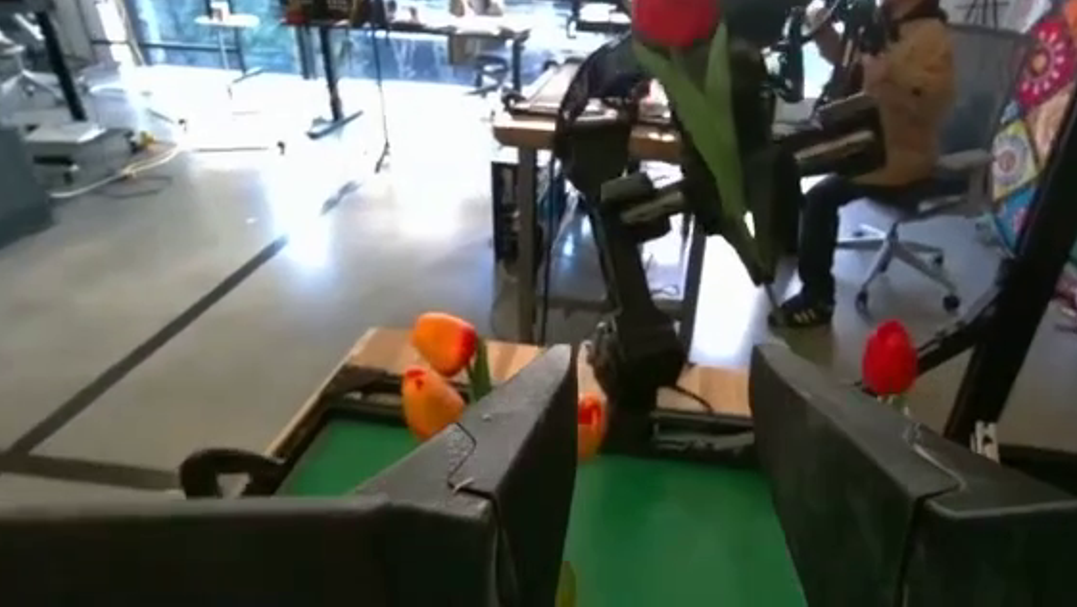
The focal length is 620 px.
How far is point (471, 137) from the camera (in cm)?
440.0
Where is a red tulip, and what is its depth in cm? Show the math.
Location: (889, 364)
Edge pixels: (864, 358), (916, 358)
Span in the image = 916 - 864 = 52 px
True span: about 3.1 cm
Distance = focal length * true span / span in the image = 620 * 3.1 / 52 = 37.0 cm
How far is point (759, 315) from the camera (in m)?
2.665
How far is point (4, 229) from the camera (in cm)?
281.7
